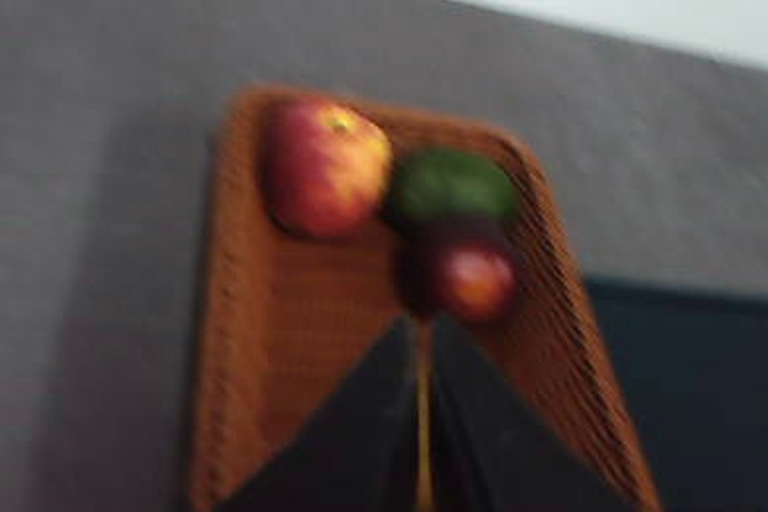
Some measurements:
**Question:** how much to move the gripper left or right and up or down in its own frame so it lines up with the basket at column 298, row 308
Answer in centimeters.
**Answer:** left: 6.7 centimeters and down: 18.2 centimeters

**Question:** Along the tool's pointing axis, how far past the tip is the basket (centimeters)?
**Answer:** about 30.1 centimeters

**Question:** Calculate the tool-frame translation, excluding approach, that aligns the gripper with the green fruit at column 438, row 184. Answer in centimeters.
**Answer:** right: 0.7 centimeters and down: 14.0 centimeters

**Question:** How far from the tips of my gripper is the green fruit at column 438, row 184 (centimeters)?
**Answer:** about 39.1 centimeters

